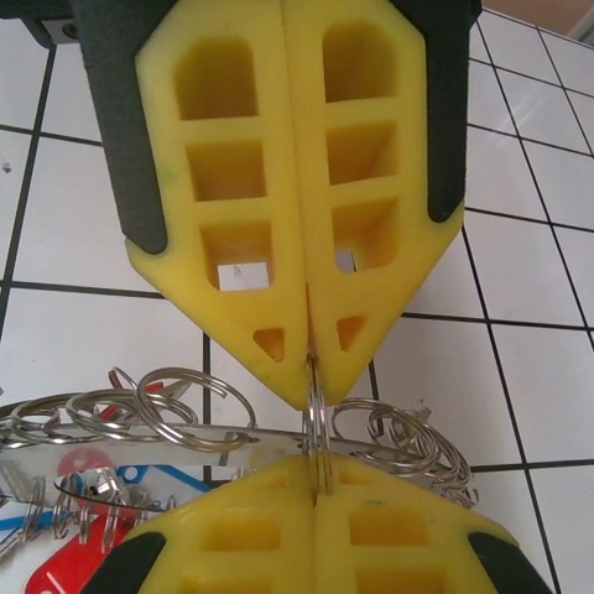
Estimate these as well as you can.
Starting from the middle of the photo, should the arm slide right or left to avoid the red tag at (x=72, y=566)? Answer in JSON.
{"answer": "right"}
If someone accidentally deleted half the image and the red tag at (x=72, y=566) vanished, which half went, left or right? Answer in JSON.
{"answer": "left"}
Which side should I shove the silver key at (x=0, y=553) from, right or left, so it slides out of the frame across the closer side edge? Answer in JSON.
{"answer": "right"}
